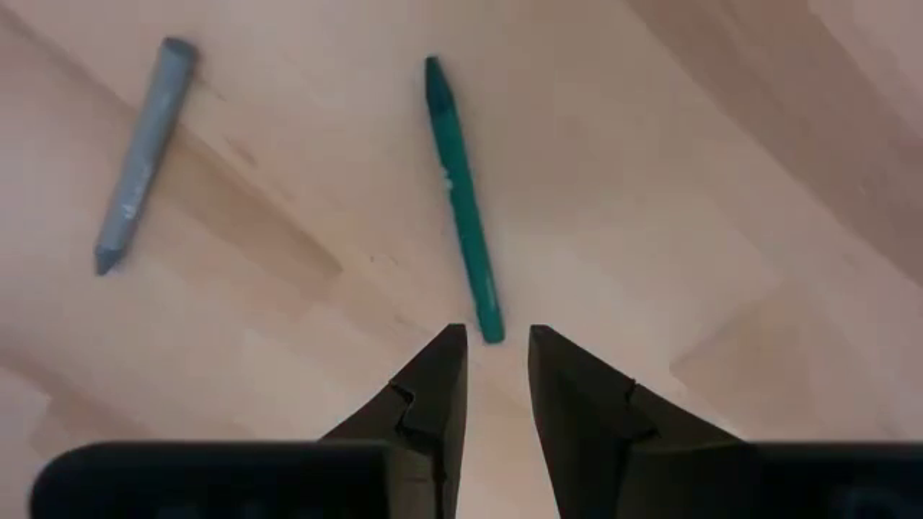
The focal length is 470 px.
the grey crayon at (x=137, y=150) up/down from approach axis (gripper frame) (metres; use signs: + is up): 0.038
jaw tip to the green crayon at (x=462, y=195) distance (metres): 0.047
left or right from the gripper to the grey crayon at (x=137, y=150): left
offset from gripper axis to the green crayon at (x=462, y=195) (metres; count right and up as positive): [-0.009, 0.026]
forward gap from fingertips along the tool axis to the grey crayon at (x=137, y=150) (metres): 0.051
